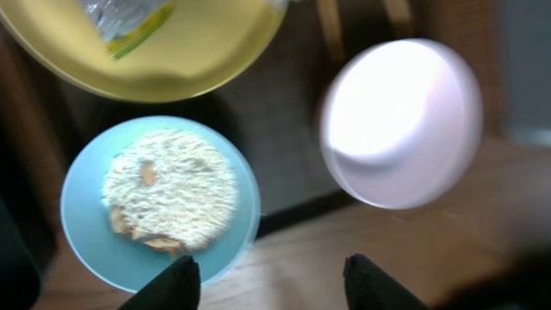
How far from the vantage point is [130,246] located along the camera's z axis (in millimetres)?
223

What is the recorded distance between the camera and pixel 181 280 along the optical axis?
3.21 inches

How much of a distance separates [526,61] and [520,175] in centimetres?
11.6

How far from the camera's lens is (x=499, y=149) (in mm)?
307

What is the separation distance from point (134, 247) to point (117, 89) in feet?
0.364

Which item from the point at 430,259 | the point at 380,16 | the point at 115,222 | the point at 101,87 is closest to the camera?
the point at 101,87

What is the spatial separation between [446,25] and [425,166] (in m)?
0.121

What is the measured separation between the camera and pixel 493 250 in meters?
0.330

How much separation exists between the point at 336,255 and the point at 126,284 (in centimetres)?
17.5

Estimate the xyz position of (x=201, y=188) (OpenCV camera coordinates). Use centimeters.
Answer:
(-5.6, 2.5, 23.4)

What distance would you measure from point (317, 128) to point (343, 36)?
0.242ft

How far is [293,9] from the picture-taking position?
0.235 m

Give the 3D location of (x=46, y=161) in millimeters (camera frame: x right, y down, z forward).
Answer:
(-161, 4, 216)

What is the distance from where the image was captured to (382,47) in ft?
0.689

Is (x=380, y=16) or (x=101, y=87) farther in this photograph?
(x=380, y=16)

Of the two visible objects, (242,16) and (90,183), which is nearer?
(90,183)

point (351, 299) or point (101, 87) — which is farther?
point (101, 87)

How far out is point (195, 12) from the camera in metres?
0.218

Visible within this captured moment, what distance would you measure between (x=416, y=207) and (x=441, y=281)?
92mm

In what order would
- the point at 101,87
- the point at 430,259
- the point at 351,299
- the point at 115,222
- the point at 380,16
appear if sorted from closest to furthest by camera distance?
the point at 351,299
the point at 101,87
the point at 115,222
the point at 380,16
the point at 430,259

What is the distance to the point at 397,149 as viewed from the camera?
0.887 feet

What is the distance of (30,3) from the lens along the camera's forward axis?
192 mm

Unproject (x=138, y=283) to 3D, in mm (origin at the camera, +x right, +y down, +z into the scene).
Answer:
(-92, 86, 208)
